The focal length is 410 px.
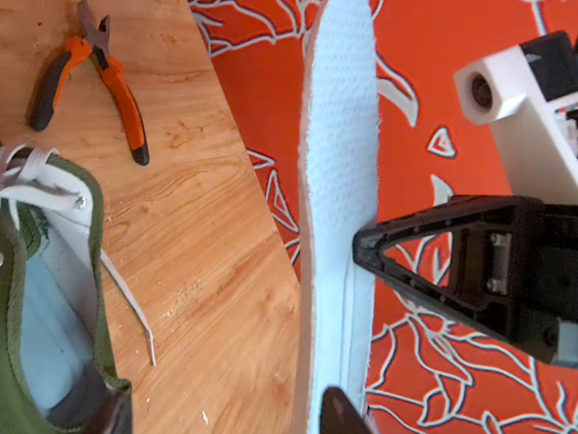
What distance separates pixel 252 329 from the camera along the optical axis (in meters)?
0.500

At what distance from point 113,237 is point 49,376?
0.129 meters

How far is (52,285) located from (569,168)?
298 mm

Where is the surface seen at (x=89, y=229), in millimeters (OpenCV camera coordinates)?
(-115, 6, 219)

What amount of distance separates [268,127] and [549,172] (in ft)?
1.631

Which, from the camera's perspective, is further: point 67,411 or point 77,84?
point 77,84

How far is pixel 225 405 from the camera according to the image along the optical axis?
16.50 inches

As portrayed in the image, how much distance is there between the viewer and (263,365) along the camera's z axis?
49.8cm

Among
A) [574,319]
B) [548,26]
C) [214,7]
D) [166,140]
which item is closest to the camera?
[574,319]

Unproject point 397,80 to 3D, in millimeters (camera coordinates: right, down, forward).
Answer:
(151, -187, 607)

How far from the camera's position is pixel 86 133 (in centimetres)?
34.0

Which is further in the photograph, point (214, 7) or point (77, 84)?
point (214, 7)

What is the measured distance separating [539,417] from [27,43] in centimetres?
79.7

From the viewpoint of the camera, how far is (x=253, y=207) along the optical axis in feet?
1.944

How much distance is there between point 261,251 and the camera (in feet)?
1.897

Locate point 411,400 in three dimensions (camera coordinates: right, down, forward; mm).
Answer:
(191, 277, 742)

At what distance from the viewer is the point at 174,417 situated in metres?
0.353

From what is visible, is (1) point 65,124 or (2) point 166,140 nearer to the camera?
(1) point 65,124

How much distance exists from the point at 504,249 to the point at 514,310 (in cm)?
3.0

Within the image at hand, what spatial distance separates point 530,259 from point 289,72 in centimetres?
49.7

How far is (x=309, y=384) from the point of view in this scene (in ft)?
0.719

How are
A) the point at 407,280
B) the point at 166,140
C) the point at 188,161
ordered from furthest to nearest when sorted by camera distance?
the point at 188,161, the point at 166,140, the point at 407,280

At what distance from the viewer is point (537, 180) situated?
24.5 centimetres
